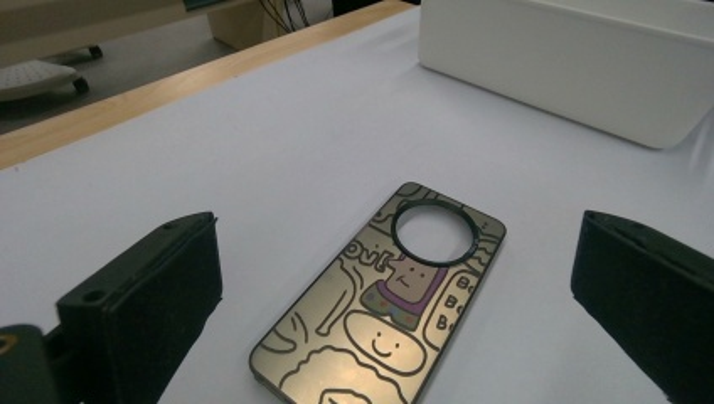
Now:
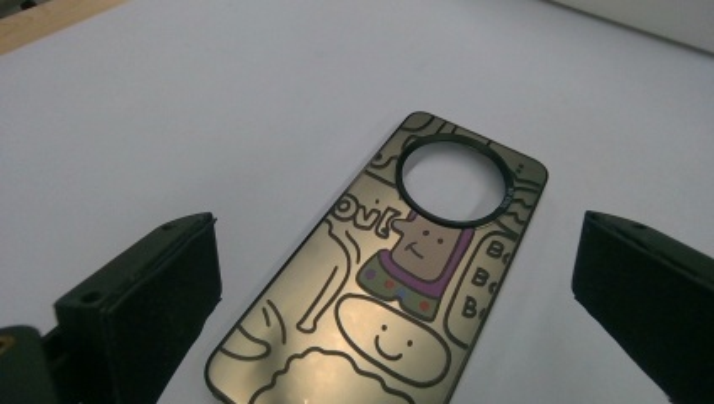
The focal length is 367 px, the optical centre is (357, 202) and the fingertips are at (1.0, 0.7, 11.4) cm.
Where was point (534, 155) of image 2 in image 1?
[497, 216]
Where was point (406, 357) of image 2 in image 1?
[394, 355]
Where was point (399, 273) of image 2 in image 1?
[391, 297]
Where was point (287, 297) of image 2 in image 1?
[309, 310]
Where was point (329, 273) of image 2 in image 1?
[340, 295]
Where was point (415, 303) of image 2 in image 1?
[402, 318]
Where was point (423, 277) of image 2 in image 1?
[408, 299]
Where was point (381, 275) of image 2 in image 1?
[378, 297]
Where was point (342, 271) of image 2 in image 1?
[350, 294]
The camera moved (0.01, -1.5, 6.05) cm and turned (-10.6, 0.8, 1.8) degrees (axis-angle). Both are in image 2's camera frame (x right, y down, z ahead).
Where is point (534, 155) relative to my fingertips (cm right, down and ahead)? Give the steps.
Match in image 1: (497, 216)
Lens distortion: small
Corrected for the turn = (497, 216) rotated by (10.6, -0.8, -1.8) degrees = (492, 143)
Parallax in x = 492 - 534 = -42 px
Pixels from centre = 492 - 357 = 135 px
Depth = (focal length × move right - pixels from centre × move ahead) / parallax = (367 × 0.01 - 135 × 6.05) / (-42) = (3.67 - 816.75) / (-42) = -813.08 / (-42) = 19.4 cm
Right of the camera = (x - centre x) × depth / focal length = (534 - 357) × 19.4 / 367 = 9.4 cm
Down from the camera = (y - centre y) × depth / focal length = (155 - 202) × 19.4 / 367 = -2.5 cm
Offset = (right, down, depth) - fingertips = (9.4, -2.5, 19.4) - (1.0, 0.7, 11.4) = (8.4, -3.2, 8.0) cm
If I closed now, would that point be between the fingertips? no
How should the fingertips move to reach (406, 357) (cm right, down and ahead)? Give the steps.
Match in image 1: (394, 355)
Lens distortion: small
Corrected for the turn = (394, 355) rotated by (10.6, -0.8, -1.8) degrees = (390, 279)
Parallax in y = 279 - 357 = -78 px
Pixels from centre = 279 - 202 = 77 px
Depth = (focal length × move down - pixels from centre × move ahead) / parallax = (367 × (-1.5) - 77 × 6.05) / (-78) = (-550.5 - 465.85) / (-78) = -1016.35 / (-78) = 13.0 cm
Right of the camera = (x - centre x) × depth / focal length = (406 - 357) × 13.0 / 367 = 1.7 cm
Down from the camera = (y - centre y) × depth / focal length = (357 - 202) × 13.0 / 367 = 5.5 cm
Offset = (right, down, depth) - fingertips = (1.7, 5.5, 13.0) - (1.0, 0.7, 11.4) = (0.7, 4.8, 1.6) cm
If I closed now, would that point be between the fingertips? no
